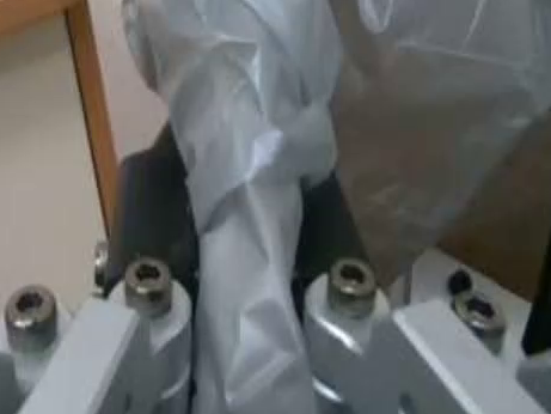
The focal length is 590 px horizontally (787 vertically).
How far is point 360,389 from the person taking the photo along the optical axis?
0.319 feet

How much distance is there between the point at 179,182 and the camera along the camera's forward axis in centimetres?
12.1

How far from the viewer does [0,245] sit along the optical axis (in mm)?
304

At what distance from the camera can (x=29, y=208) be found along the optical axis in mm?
306

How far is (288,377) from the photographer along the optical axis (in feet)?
0.32

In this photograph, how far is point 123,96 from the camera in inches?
25.91

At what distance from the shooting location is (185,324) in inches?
3.83

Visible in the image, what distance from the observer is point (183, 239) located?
0.11 meters
